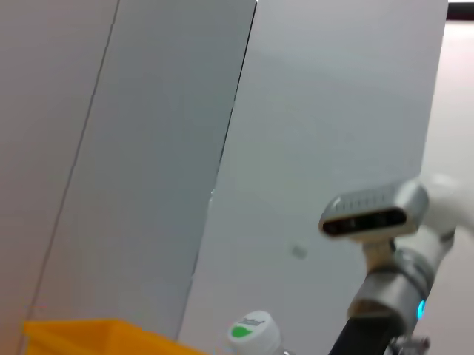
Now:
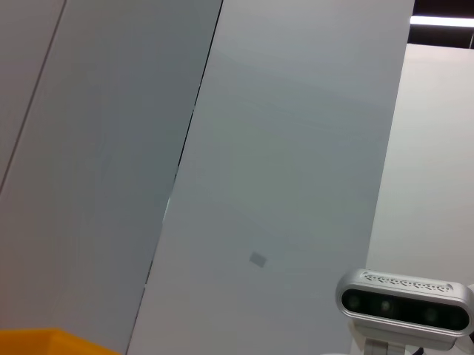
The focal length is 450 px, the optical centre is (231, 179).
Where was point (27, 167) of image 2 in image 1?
[85, 173]
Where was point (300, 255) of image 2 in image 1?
[340, 246]
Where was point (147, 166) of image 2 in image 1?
[190, 165]
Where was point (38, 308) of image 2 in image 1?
[98, 299]
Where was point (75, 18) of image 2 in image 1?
[122, 32]
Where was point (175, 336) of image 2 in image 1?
[222, 324]
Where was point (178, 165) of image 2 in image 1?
[219, 162]
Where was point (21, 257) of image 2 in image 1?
[83, 254]
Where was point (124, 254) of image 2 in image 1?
[172, 249]
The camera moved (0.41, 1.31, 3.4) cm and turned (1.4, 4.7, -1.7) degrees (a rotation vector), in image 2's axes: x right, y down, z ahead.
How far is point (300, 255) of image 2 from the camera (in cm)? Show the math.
In image 1: (340, 246)
Lens distortion: small
Without the rotation = (340, 246) rotated by (-1.4, -4.7, 1.7) degrees = (300, 259)
Disparity in y = 259 − 255 = 4 px, too small to triangulate
Depth by eye ≈ 86.1 cm
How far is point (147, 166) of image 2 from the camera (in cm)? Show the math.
In image 1: (190, 165)
Lens distortion: small
Without the rotation = (190, 165) rotated by (-1.4, -4.7, 1.7) degrees = (153, 174)
Disparity in y = 174 − 166 = 8 px, too small to triangulate
Depth by eye ≈ 78.3 cm
